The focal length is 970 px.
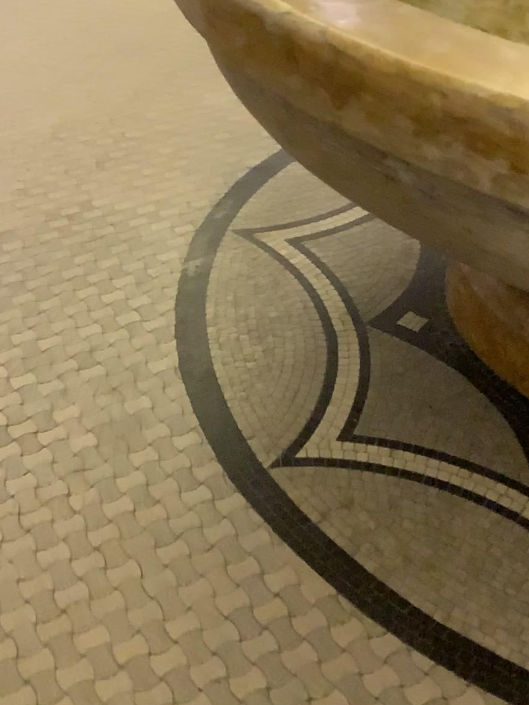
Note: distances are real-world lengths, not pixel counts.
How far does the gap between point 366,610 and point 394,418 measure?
0.40 meters

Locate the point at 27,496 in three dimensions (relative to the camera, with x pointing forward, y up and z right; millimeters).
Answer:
(1531, -226, -374)

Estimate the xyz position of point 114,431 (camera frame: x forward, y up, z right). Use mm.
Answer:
(1646, -134, -254)

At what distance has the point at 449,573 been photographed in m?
1.43

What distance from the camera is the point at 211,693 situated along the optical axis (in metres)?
1.29

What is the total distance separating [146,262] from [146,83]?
35.2 inches

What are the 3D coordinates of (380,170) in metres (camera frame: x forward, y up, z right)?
(1.08, 0.20, 0.13)

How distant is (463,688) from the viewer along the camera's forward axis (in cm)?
130

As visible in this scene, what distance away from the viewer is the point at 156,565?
1.44 meters

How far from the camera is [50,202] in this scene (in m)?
2.20

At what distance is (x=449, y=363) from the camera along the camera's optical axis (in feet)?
5.93

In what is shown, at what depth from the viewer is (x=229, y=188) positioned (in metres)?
2.27

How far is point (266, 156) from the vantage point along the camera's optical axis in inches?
94.4

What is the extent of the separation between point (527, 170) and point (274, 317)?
41.9 inches

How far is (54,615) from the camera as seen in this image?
4.50ft

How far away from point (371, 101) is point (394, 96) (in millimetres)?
28
